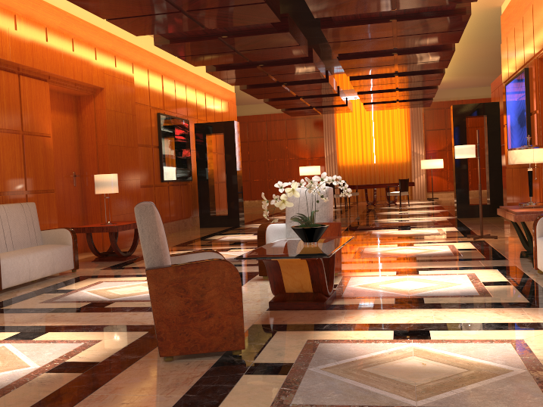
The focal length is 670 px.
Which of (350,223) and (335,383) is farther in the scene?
(350,223)

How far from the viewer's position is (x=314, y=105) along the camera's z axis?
2071 cm

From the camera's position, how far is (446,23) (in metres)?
10.1

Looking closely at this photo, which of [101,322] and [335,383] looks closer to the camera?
[335,383]

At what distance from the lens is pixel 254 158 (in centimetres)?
2749

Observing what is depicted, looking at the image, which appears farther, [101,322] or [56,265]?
[56,265]

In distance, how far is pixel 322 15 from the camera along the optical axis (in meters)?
9.22

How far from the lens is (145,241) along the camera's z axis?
4.04 m

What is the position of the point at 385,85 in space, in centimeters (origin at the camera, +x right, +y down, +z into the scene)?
(286, -296, 1683)

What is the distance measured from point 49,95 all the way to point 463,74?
1584 cm

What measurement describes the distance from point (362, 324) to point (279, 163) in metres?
22.7

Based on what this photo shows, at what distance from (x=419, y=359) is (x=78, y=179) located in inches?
335

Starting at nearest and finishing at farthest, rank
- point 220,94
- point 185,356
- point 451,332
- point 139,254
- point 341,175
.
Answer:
point 185,356 → point 451,332 → point 139,254 → point 220,94 → point 341,175

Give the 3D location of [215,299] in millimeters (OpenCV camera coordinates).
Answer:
(-337, 576, 4027)

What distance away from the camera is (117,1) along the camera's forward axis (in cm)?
794

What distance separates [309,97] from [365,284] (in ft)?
42.2

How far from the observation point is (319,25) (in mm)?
13719

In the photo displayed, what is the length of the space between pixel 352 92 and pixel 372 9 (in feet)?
53.9

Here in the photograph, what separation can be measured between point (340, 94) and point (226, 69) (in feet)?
20.5

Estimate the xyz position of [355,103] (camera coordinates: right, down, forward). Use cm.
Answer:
(331, -396, 2652)

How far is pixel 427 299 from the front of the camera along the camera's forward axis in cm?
564

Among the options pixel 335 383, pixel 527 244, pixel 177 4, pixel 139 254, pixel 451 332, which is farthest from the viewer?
pixel 139 254

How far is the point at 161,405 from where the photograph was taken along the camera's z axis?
10.7 ft
